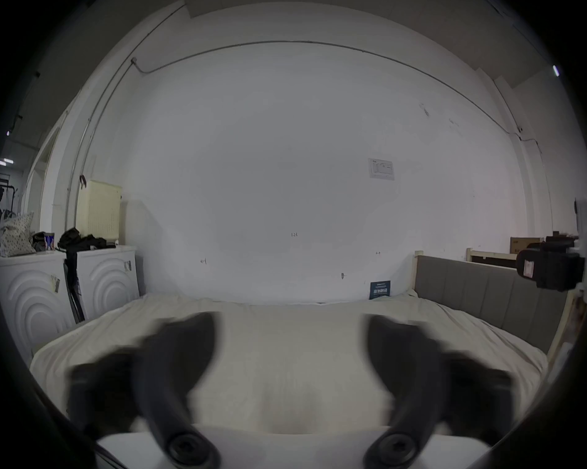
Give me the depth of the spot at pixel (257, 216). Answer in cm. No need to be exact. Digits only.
116
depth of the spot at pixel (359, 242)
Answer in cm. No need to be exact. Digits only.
118
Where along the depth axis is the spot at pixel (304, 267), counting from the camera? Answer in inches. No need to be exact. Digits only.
46
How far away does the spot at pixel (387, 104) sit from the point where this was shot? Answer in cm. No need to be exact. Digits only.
120
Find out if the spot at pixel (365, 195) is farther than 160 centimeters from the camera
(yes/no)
No.
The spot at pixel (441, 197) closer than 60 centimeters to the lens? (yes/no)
No.
